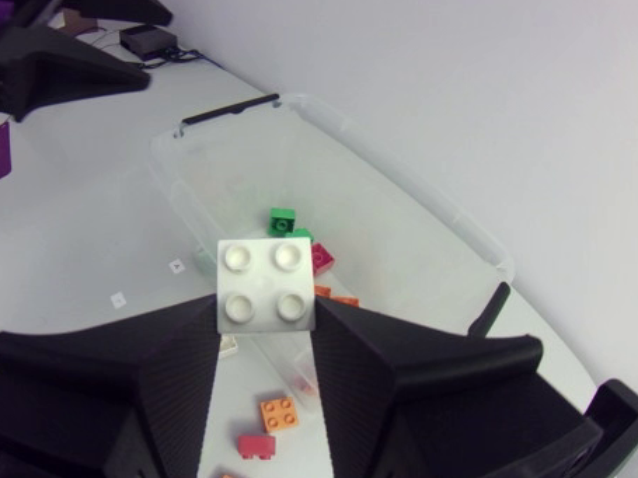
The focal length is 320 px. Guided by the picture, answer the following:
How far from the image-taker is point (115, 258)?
1.118 feet

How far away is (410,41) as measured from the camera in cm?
40.2

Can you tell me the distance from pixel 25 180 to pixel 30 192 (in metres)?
0.043

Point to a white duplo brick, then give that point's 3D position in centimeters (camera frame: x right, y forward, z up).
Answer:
(265, 286), at (-1.6, 9.5, -1.5)

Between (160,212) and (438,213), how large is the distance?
1.147ft

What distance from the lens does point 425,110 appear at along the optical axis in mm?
451

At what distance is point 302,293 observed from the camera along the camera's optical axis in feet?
0.312

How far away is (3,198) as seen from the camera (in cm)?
33.4

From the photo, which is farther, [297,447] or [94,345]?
[297,447]

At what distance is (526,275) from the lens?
45.0cm

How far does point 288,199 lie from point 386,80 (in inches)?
10.44

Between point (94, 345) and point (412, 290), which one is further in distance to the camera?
point (412, 290)

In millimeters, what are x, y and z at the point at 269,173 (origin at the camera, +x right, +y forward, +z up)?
(-57, 366, 77)

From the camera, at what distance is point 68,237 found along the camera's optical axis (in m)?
0.336

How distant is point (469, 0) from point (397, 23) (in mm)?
126

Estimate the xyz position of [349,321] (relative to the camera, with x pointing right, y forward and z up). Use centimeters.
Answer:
(0.7, 7.2, -1.9)

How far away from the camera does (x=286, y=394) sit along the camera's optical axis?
0.299 meters

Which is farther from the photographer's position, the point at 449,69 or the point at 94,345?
the point at 449,69
